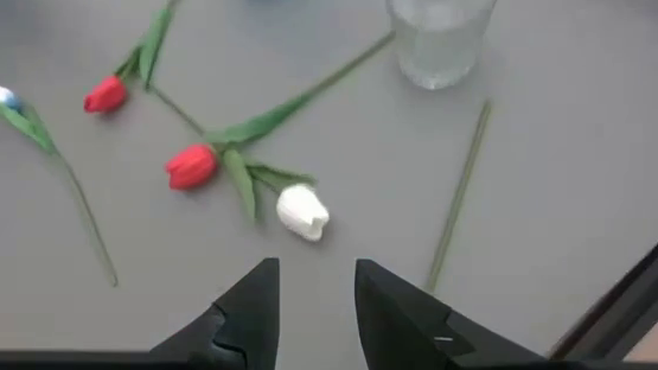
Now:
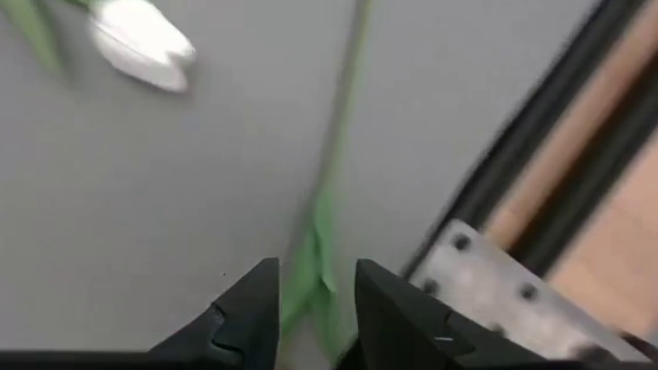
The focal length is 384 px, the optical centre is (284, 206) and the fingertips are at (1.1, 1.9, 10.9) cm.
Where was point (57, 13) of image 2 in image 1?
[262, 196]
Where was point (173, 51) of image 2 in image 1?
[317, 217]
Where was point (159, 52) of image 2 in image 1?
[309, 217]
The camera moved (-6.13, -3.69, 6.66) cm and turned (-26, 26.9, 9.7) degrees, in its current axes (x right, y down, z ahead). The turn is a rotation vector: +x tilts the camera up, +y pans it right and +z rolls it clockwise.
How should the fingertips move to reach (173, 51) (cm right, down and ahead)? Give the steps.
Same point in image 1: (317, 217)
Lens distortion: small
With the camera's turn undone = (317, 217) rotated by (26, -26.9, -9.7) degrees = (104, 33)
Shift in x = 104 - 173 = -69 px
Pixels from centre = 104 - 284 = -180 px
Depth = (focal length * move right - pixels from centre * move ahead) / shift = (384 * (-6.13) - (-180) * 6.66) / (-69) = (-2353.92 - (-1198.8)) / (-69) = -1155.12 / (-69) = 16.7 cm
Right of the camera = (x - centre x) * depth / focal length = (173 - 284) * 16.7 / 384 = -4.8 cm
Down from the camera = (y - centre y) * depth / focal length = (51 - 206) * 16.7 / 384 = -6.7 cm
From the fingertips = (right, down, depth) - fingertips = (-4.8, -6.7, 16.7) - (1.1, 1.9, 10.9) = (-5.9, -8.6, 5.8) cm
Between the fingers? no
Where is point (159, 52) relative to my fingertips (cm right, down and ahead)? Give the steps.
Same point in image 1: (309, 217)
Lens distortion: small
With the camera's turn undone = (309, 217) rotated by (26, -26.9, -9.7) degrees = (94, 34)
Shift in x = 94 - 159 = -65 px
Pixels from centre = 94 - 284 = -190 px
Depth = (focal length * move right - pixels from centre * move ahead) / shift = (384 * (-6.13) - (-190) * 6.66) / (-65) = (-2353.92 - (-1265.4)) / (-65) = -1088.52 / (-65) = 16.7 cm
Right of the camera = (x - centre x) * depth / focal length = (159 - 284) * 16.7 / 384 = -5.4 cm
Down from the camera = (y - centre y) * depth / focal length = (52 - 206) * 16.7 / 384 = -6.7 cm
From the fingertips = (right, down, depth) - fingertips = (-5.4, -6.7, 16.7) - (1.1, 1.9, 10.9) = (-6.5, -8.6, 5.8) cm
Between the fingers? no
